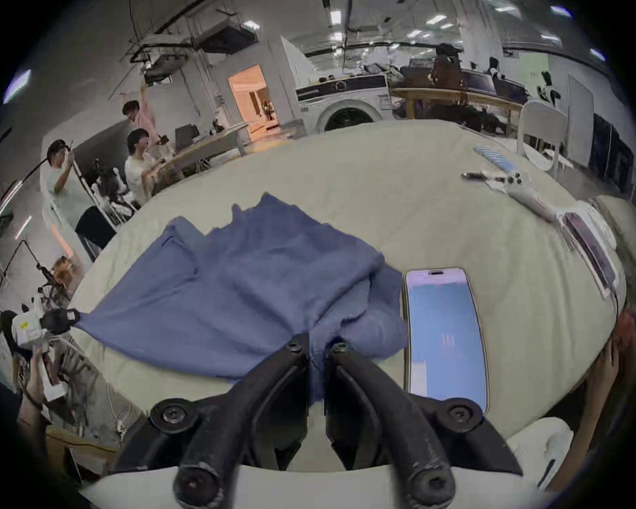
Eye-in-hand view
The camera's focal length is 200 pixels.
Report the point-to-point distance between the surface at column 468, row 319 and the surface at column 444, row 112. I need it in centimetres. Reply in plain English. I'd say 203.0 centimetres.
Roughly how far is the surface at column 399, row 218 from the surface at column 292, row 183 in the actual scene in centimetres? Reply in plain English. Best guess: 27.7 centimetres.
Now find how far the surface at column 181, row 143 is from the surface at column 422, row 160. I need it in centimetres. Reply in plain English. About 182.3 centimetres.
Could you estimate how far the surface at column 468, row 319 is from the camera in centimetres? Reply in plain English. Looks like 14.3 centimetres.
Please tell me the depth of the surface at column 265, row 163 as seen from the camera. I need it in centimetres. Reply in plain English. The depth is 68.0 centimetres.
How much further away from here is the surface at column 444, row 112 than the surface at column 422, row 160 in centimetres? Reply in plain English. It's 85.1 centimetres farther away.
